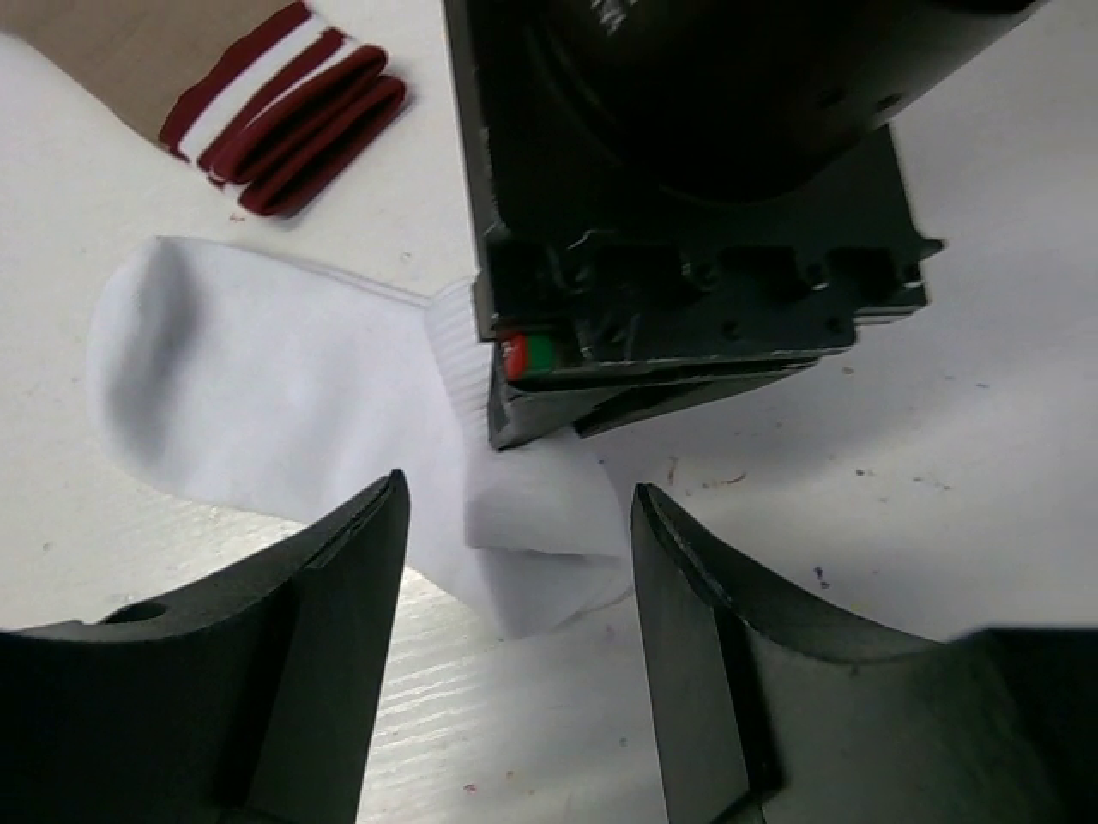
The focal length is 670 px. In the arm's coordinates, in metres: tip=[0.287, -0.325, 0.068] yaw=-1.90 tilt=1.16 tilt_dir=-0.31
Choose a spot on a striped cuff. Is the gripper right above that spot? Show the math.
Striped cuff: pixel (295, 98)
Where the gripper would land: (530, 518)
Error right in the image ≈ -0.082 m
Error up in the image ≈ 0.137 m
Image right, in the arm's axes = (cos(yaw), sin(yaw)) = (cos(-1.90), sin(-1.90)) = (-0.323, -0.946)
Image up, in the arm's axes = (-sin(yaw), cos(yaw)) = (0.946, -0.323)
Move = error right × image right + error up × image up = -0.082 × (-0.323, -0.946) + 0.137 × (0.946, -0.323) = (0.156, 0.033) m
Goal = tip + move = (0.287, -0.325) + (0.156, 0.033) = (0.443, -0.292) m
Length of the move = √(0.156² + 0.033²) = 0.159 m
Lined up (within 0.02 m)? 0.159 ≥ 0.02, so no
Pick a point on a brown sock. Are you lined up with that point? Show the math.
Brown sock: pixel (258, 93)
Where the gripper would land: (530, 518)
Error right in the image ≈ -0.103 m
Error up in the image ≈ 0.153 m
Image right, in the arm's axes = (cos(yaw), sin(yaw)) = (cos(-1.90), sin(-1.90)) = (-0.323, -0.946)
Image up, in the arm's axes = (-sin(yaw), cos(yaw)) = (0.946, -0.323)
Move = error right × image right + error up × image up = -0.103 × (-0.323, -0.946) + 0.153 × (0.946, -0.323) = (0.178, 0.048) m
Goal = tip + move = (0.287, -0.325) + (0.178, 0.048) = (0.465, -0.277) m
Length of the move = √(0.178² + 0.048²) = 0.184 m
Lined up (within 0.02 m)? 0.184 ≥ 0.02, so no
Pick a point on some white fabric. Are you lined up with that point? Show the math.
White fabric: pixel (261, 385)
Where the gripper would land: (530, 518)
Error right in the image ≈ -0.093 m
Error up in the image ≈ 0.045 m
Image right, in the arm's axes = (cos(yaw), sin(yaw)) = (cos(-1.90), sin(-1.90)) = (-0.323, -0.946)
Image up, in the arm's axes = (-sin(yaw), cos(yaw)) = (0.946, -0.323)
Move = error right × image right + error up × image up = -0.093 × (-0.323, -0.946) + 0.045 × (0.946, -0.323) = (0.073, 0.073) m
Goal = tip + move = (0.287, -0.325) + (0.073, 0.073) = (0.360, -0.252) m
Length of the move = √(0.073² + 0.073²) = 0.103 m
Lined up (within 0.02 m)? 0.103 ≥ 0.02, so no
